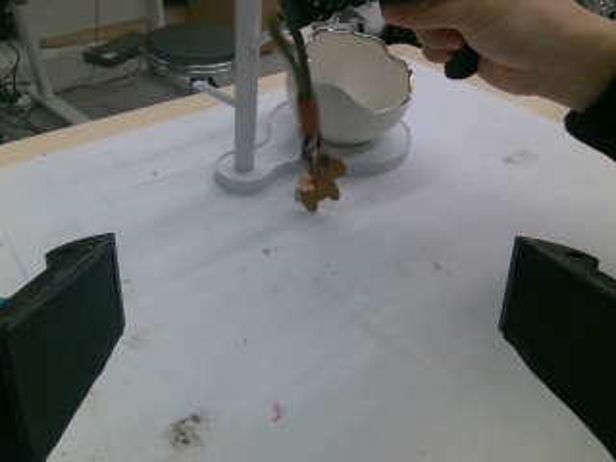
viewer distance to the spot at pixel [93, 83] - 1.959 m
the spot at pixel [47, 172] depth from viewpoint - 0.399 m
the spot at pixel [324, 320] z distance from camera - 0.312 m
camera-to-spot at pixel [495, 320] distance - 0.333 m
